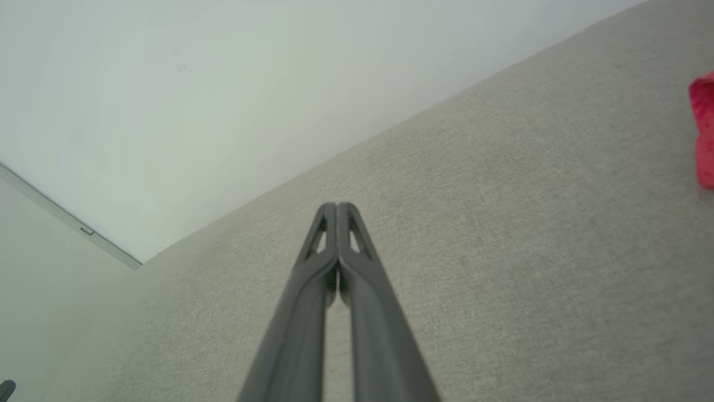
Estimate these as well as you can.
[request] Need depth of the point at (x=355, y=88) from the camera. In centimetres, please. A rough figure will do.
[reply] 62 centimeters.
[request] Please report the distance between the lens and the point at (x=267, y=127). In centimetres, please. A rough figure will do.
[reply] It's 68 centimeters away.
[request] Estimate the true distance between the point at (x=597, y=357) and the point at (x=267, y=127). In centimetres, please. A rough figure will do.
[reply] ~65 centimeters
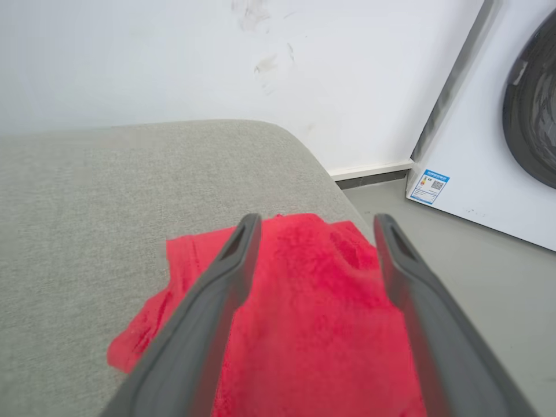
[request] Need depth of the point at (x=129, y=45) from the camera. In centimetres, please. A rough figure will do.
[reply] 46 centimeters.
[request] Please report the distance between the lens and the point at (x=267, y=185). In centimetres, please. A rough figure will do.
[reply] It's 31 centimeters away.
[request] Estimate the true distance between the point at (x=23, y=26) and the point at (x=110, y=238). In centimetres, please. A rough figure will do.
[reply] ~39 centimeters
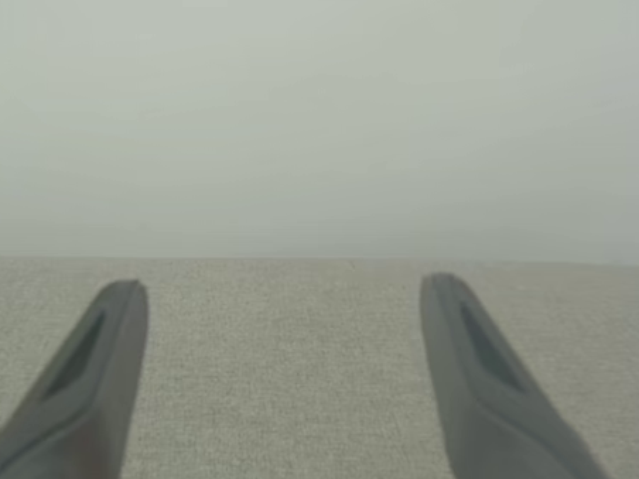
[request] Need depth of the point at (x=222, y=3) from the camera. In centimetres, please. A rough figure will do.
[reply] 58 centimeters.
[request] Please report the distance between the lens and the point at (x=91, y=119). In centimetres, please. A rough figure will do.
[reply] It's 62 centimeters away.
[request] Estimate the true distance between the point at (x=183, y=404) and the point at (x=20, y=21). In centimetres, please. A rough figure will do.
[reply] ~40 centimeters
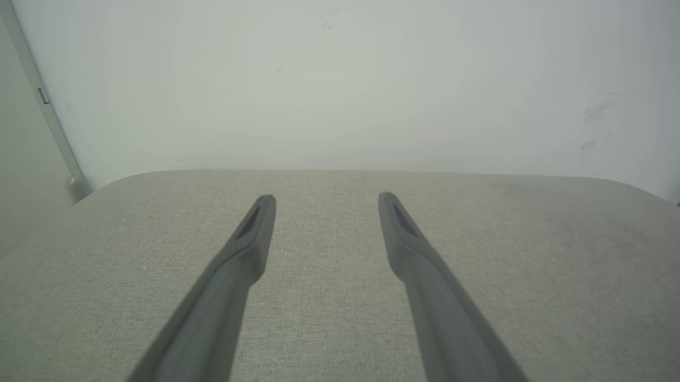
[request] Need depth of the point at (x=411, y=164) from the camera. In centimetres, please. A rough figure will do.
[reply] 72 centimeters.
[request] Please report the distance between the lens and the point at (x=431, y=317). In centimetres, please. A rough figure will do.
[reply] It's 6 centimeters away.
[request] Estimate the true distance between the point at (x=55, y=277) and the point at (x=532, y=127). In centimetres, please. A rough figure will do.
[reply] ~95 centimeters
